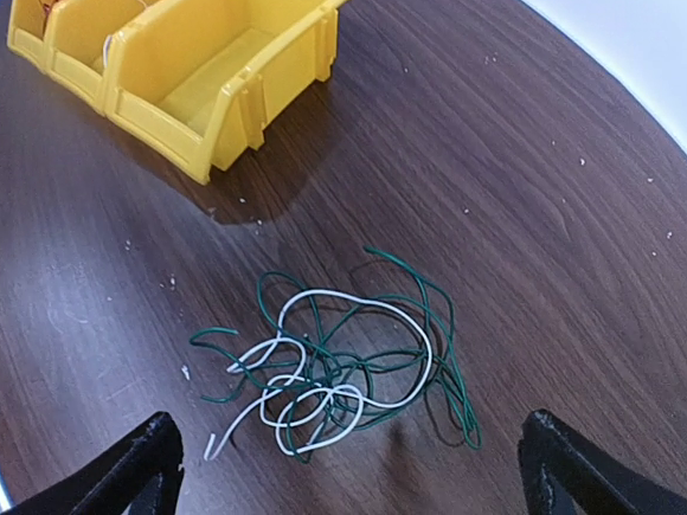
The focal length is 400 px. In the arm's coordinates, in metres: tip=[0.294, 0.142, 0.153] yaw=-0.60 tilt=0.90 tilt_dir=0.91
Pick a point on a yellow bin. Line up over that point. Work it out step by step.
Yellow bin: pixel (188, 44)
Where the gripper would land: (334, 431)
Gap right in the image ≈ -0.127 m
Gap up in the image ≈ 0.286 m
Image right, in the arm's axes = (cos(yaw), sin(yaw)) = (cos(-0.60), sin(-0.60)) = (0.825, -0.565)
Image up, in the arm's axes = (-sin(yaw), cos(yaw)) = (0.565, 0.825)
Move = gap right × image right + gap up × image up = -0.127 × (0.825, -0.565) + 0.286 × (0.565, 0.825) = (0.057, 0.308) m
New position = tip + move = (0.294, 0.142) + (0.057, 0.308) = (0.351, 0.450) m
Length of the move = √(0.057² + 0.308²) = 0.313 m
Already lined up (within 0.02 m)? 0.313 ≥ 0.02, so no
